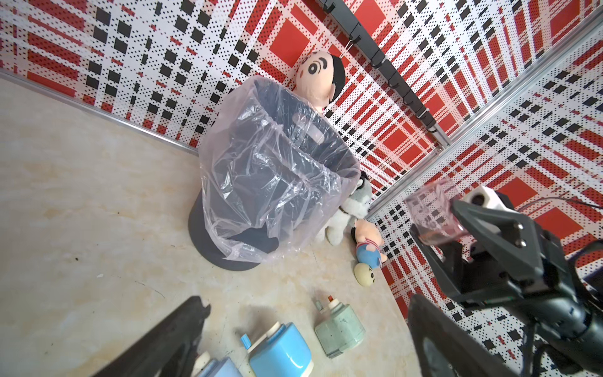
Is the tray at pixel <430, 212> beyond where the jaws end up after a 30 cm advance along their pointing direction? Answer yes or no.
No.
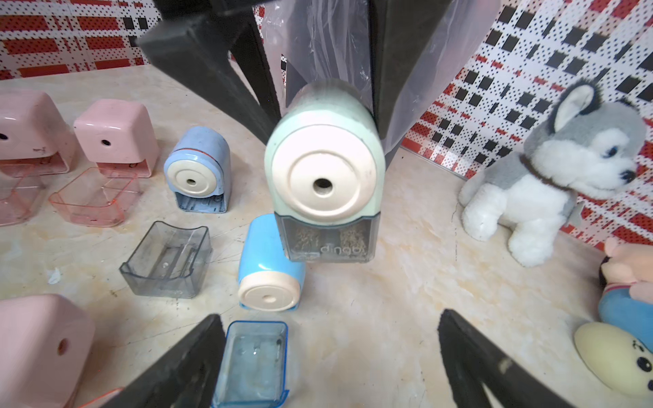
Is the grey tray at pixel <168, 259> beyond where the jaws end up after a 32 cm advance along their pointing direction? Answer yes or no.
No.
